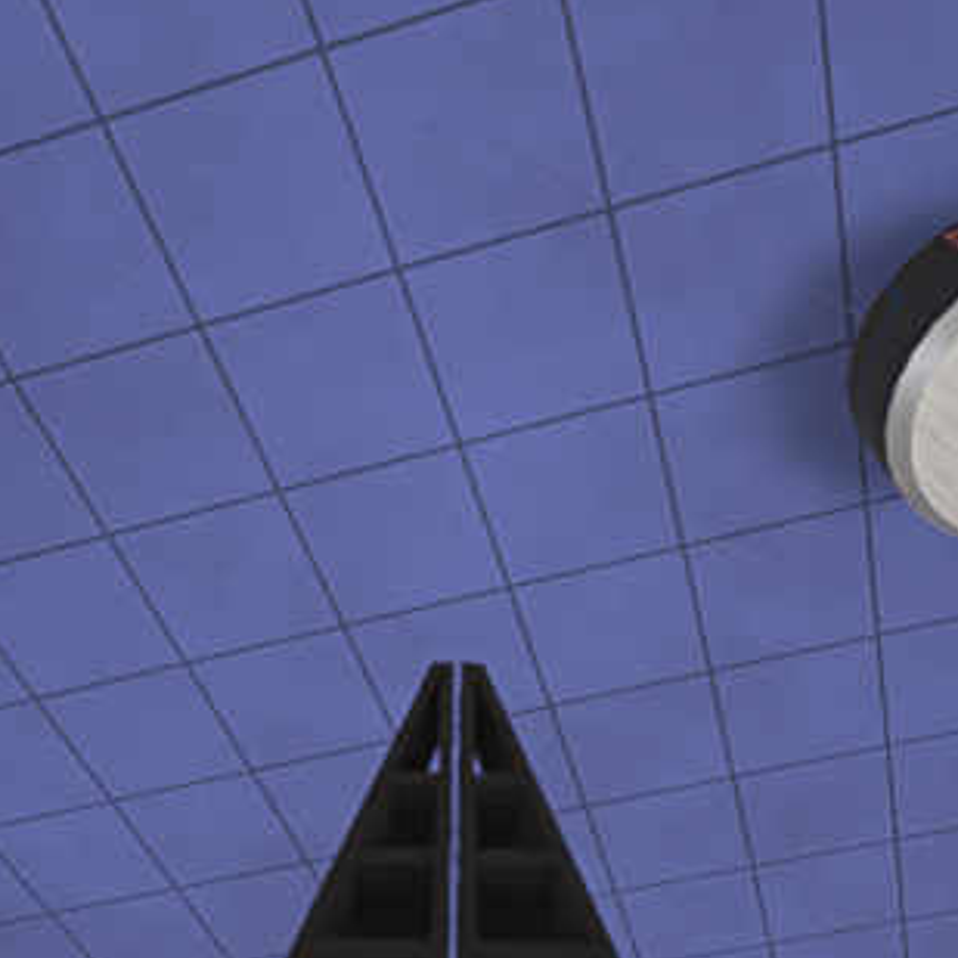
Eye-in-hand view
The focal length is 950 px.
1. what correction lines the end effector up with the surface at <913, 844>? horizontal and vertical
1. 17 centimetres right and 21 centimetres up 2. 17 centimetres right and 21 centimetres down 3. 17 centimetres left and 21 centimetres down 4. 17 centimetres left and 21 centimetres up
2
2. Please estimate how far the surface at <913, 844> lies ahead of the gripper tips along its pointing axis.
1. 14 centimetres 2. 33 centimetres 3. 21 centimetres
1
